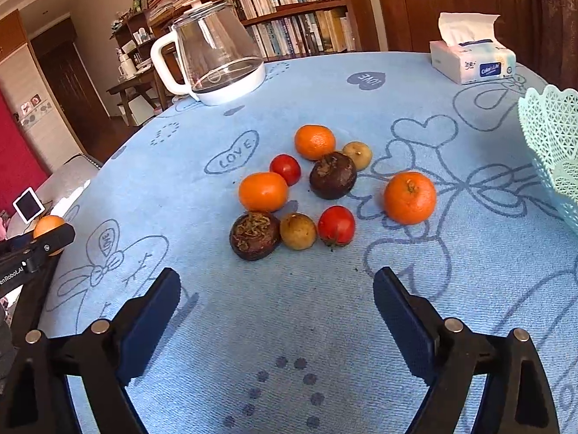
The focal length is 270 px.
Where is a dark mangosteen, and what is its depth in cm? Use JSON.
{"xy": [254, 235], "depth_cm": 19.0}
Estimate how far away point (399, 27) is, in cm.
97.3
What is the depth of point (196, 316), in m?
0.175
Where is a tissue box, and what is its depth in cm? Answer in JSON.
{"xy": [472, 60], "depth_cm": 25.8}
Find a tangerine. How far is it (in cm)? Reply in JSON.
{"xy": [409, 197], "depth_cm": 16.0}
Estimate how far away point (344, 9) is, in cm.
91.6
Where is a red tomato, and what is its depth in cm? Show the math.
Location: (336, 225)
Opposite edges: (336, 205), (336, 245)
Span in pixels = 245 - 205 = 40 px
True span ~ 2.7 cm
Distance = focal length * true span / span in pixels = 270 * 2.7 / 40 = 18.2 cm
